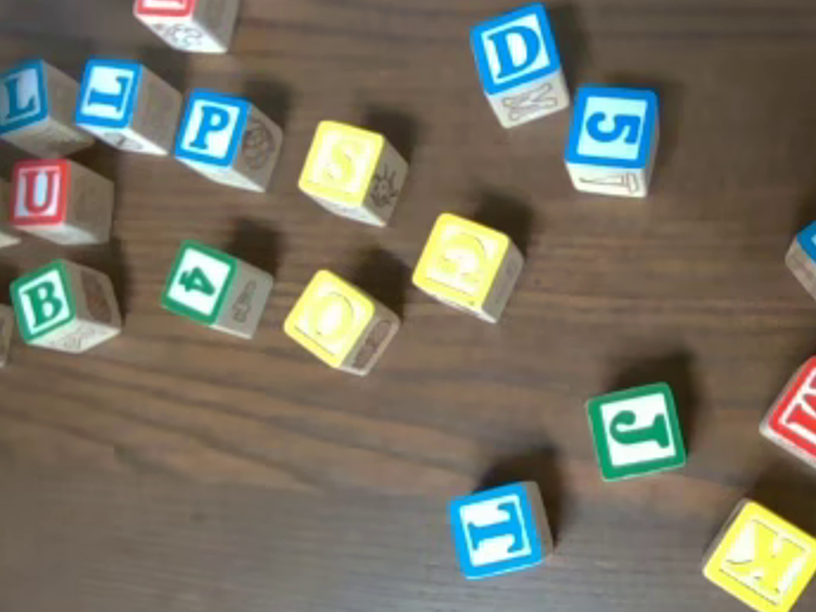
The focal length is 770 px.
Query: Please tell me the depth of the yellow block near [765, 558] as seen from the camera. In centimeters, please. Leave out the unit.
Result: 25.9
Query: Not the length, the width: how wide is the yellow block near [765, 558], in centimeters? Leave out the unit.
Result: 3.1
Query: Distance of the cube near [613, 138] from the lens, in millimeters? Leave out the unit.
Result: 281
